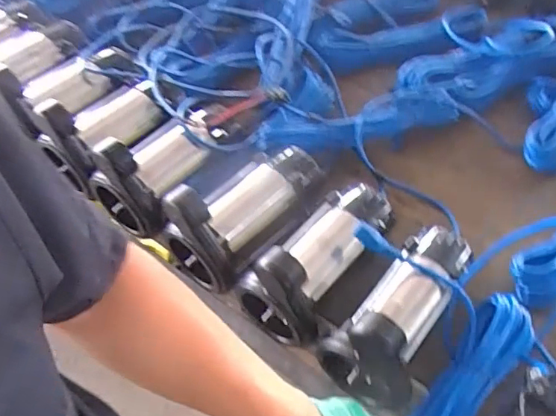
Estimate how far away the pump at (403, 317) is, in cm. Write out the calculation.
Opposite edges: (434, 224), (359, 399)
Real size: about 23.4 cm
Size in pixels = sqrt((434 - 359)^2 + (399 - 224)^2) = 190 px
Focal length: about 510 px
Depth = focal length * real size / size in pixels = 510 * 23.4 / 190 = 62.8 cm
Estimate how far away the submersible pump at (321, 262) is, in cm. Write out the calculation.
Opposite edges: (364, 183), (264, 332)
Real size: about 24.3 cm
Size in pixels = sqrt((364 - 264)^2 + (332 - 183)^2) = 179 px
Depth = focal length * real size / size in pixels = 510 * 24.3 / 179 = 69.2 cm
